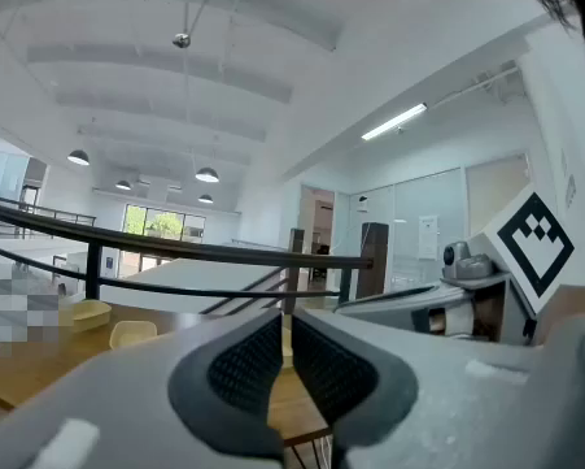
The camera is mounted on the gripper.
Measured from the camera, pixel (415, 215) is 9.2 feet away.
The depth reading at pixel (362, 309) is 0.5 feet.
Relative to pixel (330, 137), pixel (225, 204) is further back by 12.9 feet.
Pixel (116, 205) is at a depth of 15.3 feet.
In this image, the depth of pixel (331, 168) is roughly 12.8 feet.
